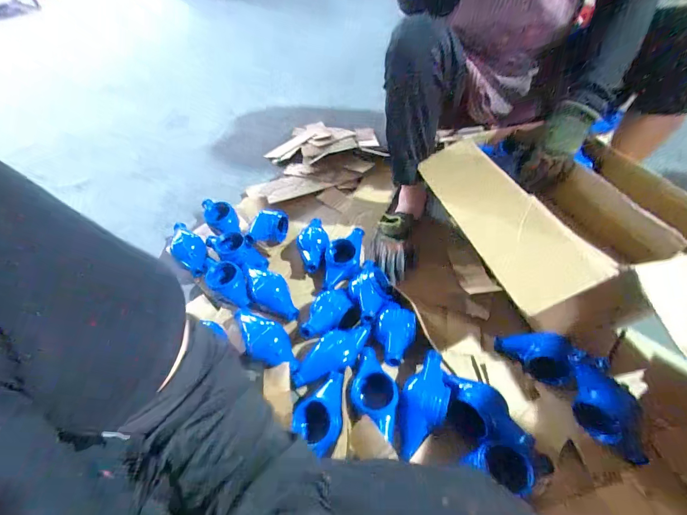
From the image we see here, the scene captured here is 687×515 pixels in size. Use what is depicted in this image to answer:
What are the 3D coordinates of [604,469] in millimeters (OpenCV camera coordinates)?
(441, 358, 572)

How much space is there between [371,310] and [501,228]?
308 millimetres

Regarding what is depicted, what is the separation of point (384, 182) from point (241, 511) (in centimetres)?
97.6

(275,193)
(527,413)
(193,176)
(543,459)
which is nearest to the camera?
(543,459)

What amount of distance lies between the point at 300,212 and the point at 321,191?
101 mm

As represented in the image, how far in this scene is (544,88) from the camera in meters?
0.792

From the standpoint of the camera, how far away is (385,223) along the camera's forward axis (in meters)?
0.885

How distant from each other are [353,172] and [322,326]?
61.5 centimetres

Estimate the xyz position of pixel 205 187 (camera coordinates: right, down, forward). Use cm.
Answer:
(-51.2, -26.1, 124.9)

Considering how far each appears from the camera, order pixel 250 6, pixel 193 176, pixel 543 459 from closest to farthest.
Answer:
pixel 543 459 < pixel 193 176 < pixel 250 6

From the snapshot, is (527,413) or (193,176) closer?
(527,413)

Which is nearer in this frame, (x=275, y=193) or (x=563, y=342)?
(x=563, y=342)

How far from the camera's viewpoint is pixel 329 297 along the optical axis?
759mm

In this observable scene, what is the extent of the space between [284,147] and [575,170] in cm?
94.2

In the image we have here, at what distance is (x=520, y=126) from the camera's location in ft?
2.769

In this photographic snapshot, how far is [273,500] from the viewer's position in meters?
0.224

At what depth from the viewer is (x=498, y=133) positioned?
33.27 inches

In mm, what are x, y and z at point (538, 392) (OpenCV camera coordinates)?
(373, 259, 647)

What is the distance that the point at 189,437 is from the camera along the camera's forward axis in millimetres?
255

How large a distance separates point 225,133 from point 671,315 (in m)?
1.567

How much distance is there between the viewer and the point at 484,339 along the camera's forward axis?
75.2 cm

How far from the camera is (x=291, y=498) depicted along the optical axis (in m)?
0.226

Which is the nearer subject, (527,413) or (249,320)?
(527,413)
